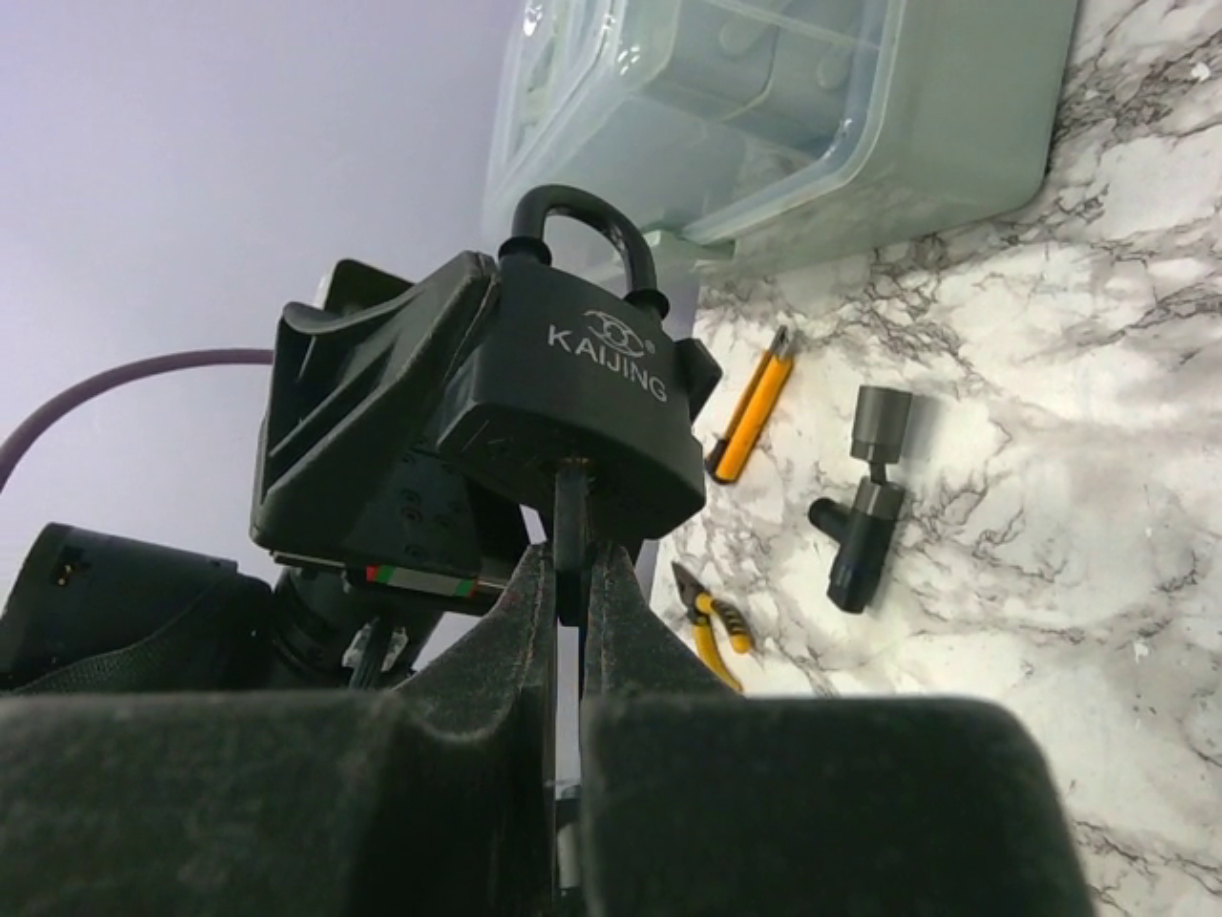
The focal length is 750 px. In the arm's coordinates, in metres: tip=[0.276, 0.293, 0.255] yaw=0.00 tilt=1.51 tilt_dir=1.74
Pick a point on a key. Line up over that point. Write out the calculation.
Key: at (568, 509)
Where the gripper would land: right of the image
Error right in the image ≈ 0.005 m, ignoring height (the point only appears left of the landing spot because of the viewpoint)
Error up in the image ≈ 0.008 m
Image right, in the arm's axes = (cos(yaw), sin(yaw)) = (cos(0.00), sin(0.00)) = (1.000, 0.000)
Image up, in the arm's axes = (-sin(yaw), cos(yaw)) = (0.000, 1.000)
Move = error right · image right + error up · image up = 0.005 · (1.000, 0.000) + 0.008 · (0.000, 1.000) = (0.005, 0.008) m
Goal = tip + move = (0.276, 0.293) + (0.005, 0.008) = (0.281, 0.301) m
Length of the move = √(0.005² + 0.008²) = 0.009 m
Lined up before the move (within 0.02 m)? 0.009 < 0.02, so yes
